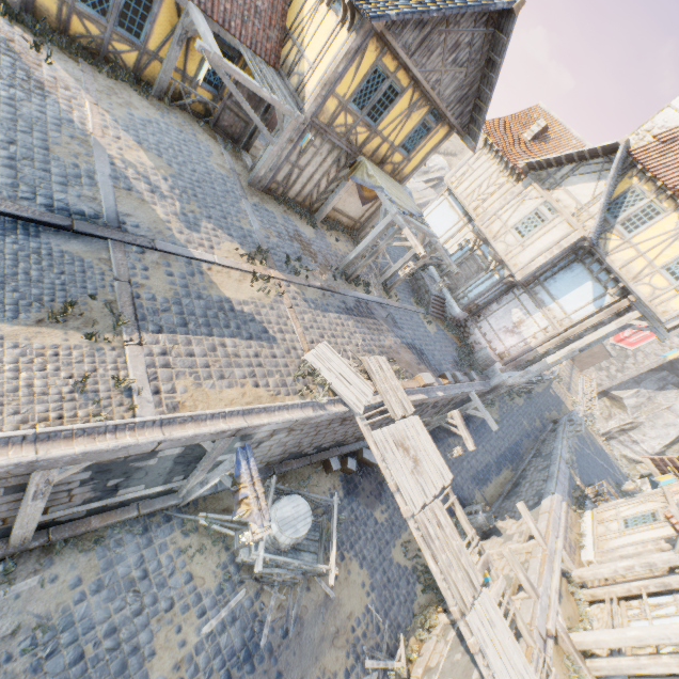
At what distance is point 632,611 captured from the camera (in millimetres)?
10253

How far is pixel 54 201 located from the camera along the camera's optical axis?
6452 millimetres

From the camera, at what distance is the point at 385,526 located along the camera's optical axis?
38.9 feet

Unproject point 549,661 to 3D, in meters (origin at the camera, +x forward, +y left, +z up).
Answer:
(8.38, -5.13, -7.88)

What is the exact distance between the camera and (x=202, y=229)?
8951mm

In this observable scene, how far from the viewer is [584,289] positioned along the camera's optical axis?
49.9 feet

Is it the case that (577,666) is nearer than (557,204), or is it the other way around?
(577,666)

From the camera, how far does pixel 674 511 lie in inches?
384

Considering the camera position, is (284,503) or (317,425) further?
(317,425)

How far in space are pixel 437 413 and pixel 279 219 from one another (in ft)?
36.1

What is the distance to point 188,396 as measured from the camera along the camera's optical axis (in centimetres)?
603

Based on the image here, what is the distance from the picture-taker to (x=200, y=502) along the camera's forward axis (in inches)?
327

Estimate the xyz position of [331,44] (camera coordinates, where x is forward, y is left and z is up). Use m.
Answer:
(10.08, 0.24, 8.73)

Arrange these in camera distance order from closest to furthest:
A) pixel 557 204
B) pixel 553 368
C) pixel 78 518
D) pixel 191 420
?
1. pixel 191 420
2. pixel 78 518
3. pixel 557 204
4. pixel 553 368

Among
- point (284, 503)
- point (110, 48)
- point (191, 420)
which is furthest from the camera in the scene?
point (110, 48)

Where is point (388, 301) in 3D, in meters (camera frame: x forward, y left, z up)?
(14.47, -2.05, 1.60)

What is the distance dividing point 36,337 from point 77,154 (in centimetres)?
494

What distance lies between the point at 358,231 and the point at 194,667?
15402 millimetres

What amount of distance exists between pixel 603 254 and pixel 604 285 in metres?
1.35

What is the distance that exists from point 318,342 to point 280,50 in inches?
402

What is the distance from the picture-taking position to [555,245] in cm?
1505

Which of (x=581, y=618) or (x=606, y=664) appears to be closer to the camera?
(x=606, y=664)

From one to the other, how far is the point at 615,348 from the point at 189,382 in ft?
167
